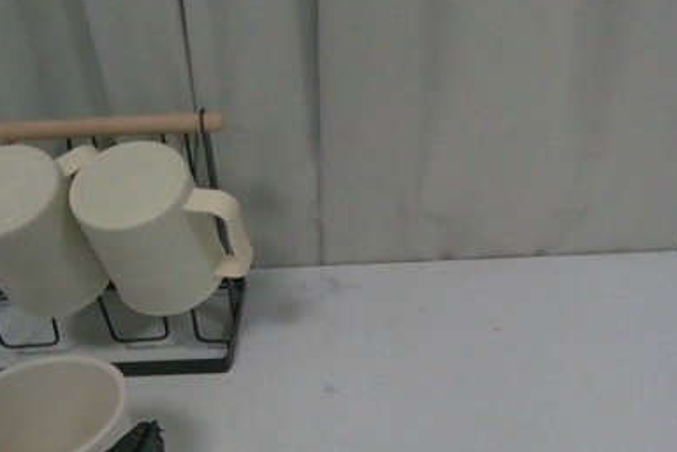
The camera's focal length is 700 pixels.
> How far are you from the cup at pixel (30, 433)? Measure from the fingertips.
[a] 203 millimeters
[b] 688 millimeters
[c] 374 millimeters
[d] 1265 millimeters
c
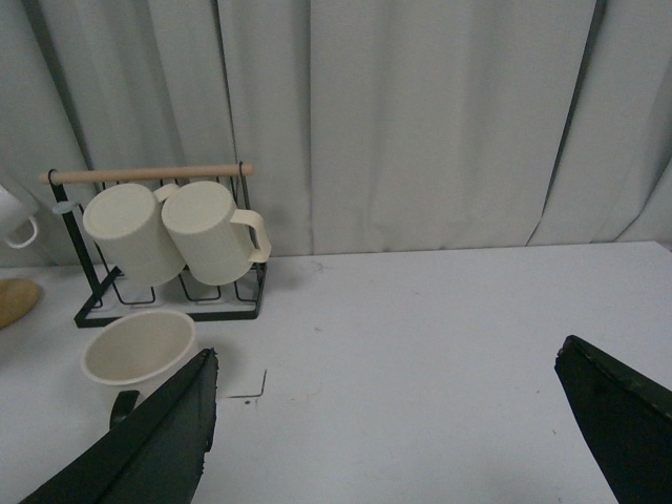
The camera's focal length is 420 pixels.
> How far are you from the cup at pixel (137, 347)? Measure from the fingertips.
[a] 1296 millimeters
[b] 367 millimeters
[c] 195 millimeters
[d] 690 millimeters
b
